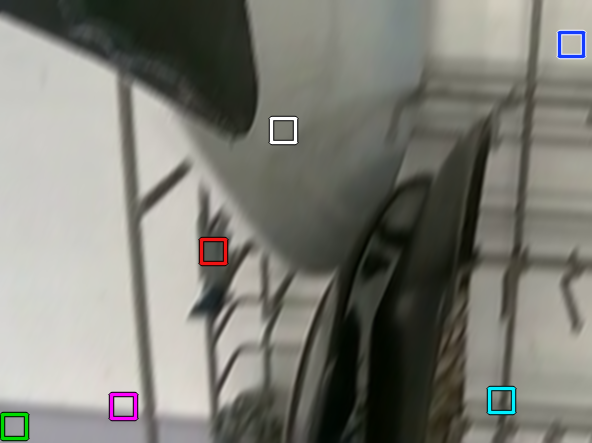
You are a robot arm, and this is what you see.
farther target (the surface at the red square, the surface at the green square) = surface at the green square
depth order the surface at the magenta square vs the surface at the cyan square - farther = surface at the magenta square
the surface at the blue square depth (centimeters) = 41.4
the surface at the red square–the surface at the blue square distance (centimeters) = 20.2
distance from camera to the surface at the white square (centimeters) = 31.3
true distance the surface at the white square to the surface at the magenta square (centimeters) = 31.1
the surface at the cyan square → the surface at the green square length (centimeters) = 30.2
